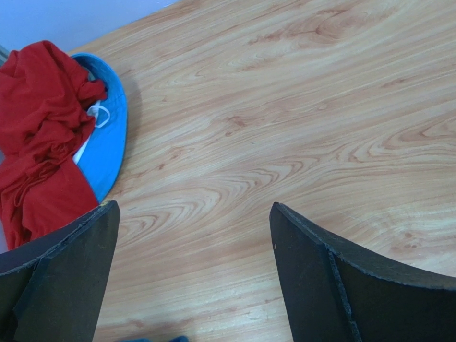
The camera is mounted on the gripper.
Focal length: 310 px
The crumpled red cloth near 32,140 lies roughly 32.0 centimetres from the fingertips.
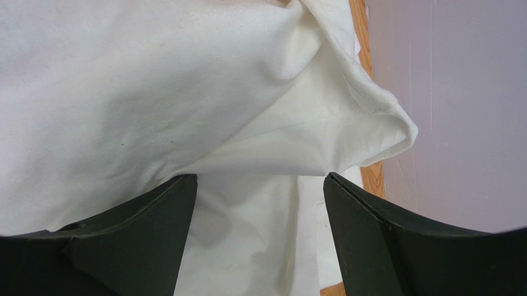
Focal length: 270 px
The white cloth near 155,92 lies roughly 7.0 centimetres from the fingertips.
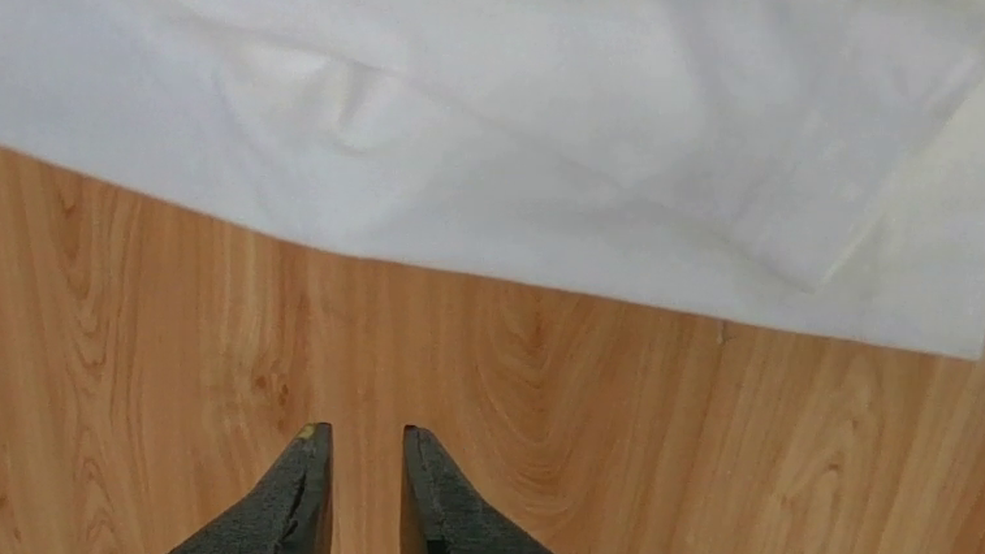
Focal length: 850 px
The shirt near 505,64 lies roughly 14.2 centimetres from the fingertips.
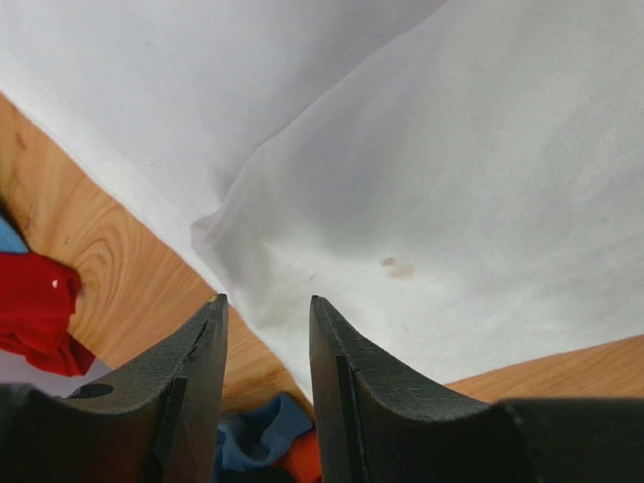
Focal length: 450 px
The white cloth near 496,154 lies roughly 8.3 centimetres from the fingertips.
